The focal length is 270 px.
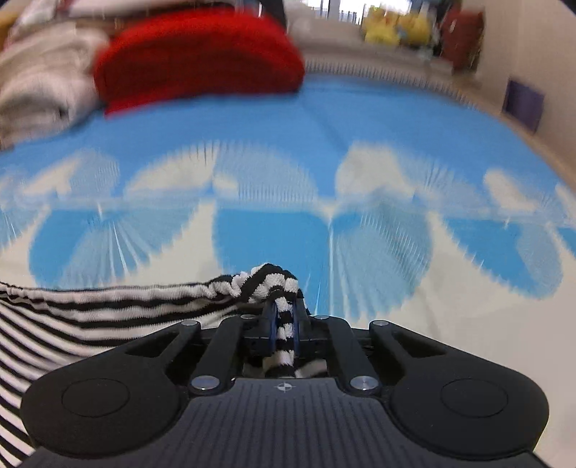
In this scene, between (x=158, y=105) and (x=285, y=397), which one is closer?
(x=285, y=397)

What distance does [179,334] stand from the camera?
0.264 ft

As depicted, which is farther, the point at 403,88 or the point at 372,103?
the point at 403,88

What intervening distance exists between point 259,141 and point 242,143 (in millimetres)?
30

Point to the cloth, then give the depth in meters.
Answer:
(72, 317), 0.149 meters

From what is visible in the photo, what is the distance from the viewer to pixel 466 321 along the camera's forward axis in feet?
0.71

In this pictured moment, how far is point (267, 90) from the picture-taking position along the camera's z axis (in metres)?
0.63

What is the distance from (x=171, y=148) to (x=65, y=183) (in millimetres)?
219

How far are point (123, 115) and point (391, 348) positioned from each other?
81.2cm

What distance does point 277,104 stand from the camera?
0.61m

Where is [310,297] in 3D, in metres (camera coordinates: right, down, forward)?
(0.022, 0.050, 0.239)

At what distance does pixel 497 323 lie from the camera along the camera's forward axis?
0.692 feet

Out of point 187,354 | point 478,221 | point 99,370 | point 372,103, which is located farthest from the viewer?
point 372,103

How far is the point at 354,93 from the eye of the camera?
71.6cm

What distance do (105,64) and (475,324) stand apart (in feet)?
2.98

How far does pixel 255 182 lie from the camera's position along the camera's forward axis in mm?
365

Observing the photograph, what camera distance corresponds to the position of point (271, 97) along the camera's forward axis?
25.43 inches

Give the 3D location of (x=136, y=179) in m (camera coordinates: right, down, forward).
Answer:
(-0.235, -0.097, 0.370)
